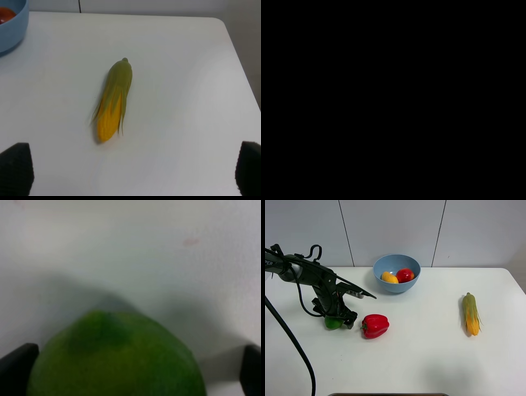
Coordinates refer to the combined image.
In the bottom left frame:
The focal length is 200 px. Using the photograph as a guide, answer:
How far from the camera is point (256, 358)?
91mm

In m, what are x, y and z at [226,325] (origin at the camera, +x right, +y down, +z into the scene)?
(0.050, 0.019, 0.105)

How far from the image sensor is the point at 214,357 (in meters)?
0.11

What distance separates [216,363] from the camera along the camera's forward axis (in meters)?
0.11

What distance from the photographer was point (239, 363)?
4.34 inches

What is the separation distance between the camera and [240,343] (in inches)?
4.20

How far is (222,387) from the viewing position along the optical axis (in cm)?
11.5

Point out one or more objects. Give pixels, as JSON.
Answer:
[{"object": "lime", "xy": [119, 359]}]

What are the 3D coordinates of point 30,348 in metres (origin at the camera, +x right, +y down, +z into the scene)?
(-0.046, 0.027, 0.094)

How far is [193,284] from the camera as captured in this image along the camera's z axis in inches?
3.94

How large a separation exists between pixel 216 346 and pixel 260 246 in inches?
2.14

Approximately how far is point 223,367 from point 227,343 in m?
0.01

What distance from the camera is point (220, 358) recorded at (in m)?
0.11
